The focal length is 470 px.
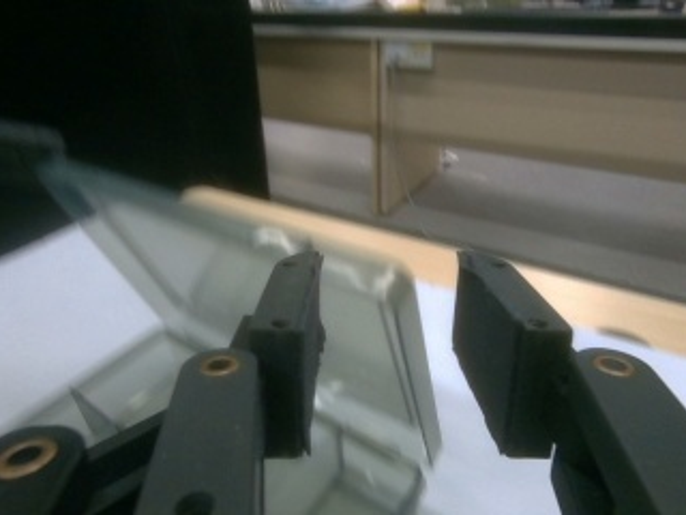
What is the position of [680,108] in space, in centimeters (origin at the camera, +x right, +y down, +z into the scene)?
(90.7, -40.0, 123.5)

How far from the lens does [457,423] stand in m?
0.282

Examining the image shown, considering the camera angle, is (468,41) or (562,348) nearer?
(562,348)

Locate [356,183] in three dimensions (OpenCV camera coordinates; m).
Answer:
(0.064, -0.340, 2.152)

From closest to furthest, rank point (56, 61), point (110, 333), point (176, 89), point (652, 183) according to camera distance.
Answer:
point (110, 333) → point (56, 61) → point (176, 89) → point (652, 183)

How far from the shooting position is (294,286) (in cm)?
8.4

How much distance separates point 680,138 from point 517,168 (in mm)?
986

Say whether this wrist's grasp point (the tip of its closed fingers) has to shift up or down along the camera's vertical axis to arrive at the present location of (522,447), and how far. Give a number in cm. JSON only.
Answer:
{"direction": "down", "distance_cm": 2.5}

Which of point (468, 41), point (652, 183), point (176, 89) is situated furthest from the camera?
point (652, 183)

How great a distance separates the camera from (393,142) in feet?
5.798

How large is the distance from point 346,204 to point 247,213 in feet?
4.612

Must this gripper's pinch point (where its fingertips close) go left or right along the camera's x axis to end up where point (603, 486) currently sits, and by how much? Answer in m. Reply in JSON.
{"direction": "right", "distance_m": 0.025}

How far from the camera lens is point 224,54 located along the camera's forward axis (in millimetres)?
1223

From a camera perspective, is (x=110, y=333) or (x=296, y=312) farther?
(x=110, y=333)

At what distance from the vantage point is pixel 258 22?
1709 millimetres

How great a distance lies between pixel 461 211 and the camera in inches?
74.29

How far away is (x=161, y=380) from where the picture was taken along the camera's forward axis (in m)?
0.310

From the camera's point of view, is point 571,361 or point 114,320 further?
point 114,320

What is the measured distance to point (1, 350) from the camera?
1.163ft

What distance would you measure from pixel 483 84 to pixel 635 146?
483 mm

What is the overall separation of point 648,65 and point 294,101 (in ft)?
3.938

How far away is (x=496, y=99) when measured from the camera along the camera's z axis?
4.847 feet

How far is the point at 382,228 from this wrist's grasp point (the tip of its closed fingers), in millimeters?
1689

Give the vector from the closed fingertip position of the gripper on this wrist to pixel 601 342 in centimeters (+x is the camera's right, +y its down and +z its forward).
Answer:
(17.6, 5.5, 22.1)

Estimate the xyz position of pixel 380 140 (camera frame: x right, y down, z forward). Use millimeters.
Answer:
(138, -430, 1718)

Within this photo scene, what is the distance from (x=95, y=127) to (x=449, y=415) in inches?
40.88

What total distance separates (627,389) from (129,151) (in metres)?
1.214
